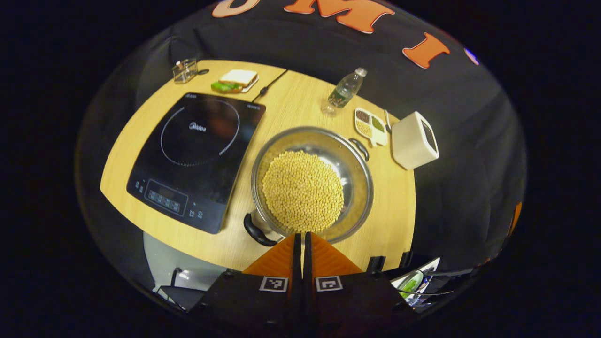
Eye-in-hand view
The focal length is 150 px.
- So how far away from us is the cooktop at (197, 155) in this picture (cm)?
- About 22.0 centimeters.
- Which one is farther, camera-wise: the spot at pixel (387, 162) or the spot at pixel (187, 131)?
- The spot at pixel (387, 162).
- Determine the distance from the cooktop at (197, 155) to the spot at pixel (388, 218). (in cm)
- They're about 47.2 centimeters apart.
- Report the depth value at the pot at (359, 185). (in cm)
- It's about 29.7 centimeters away.
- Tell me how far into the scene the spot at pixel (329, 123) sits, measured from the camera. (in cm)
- That's 37.6 centimeters.
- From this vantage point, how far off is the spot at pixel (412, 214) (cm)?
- About 37.4 centimeters.
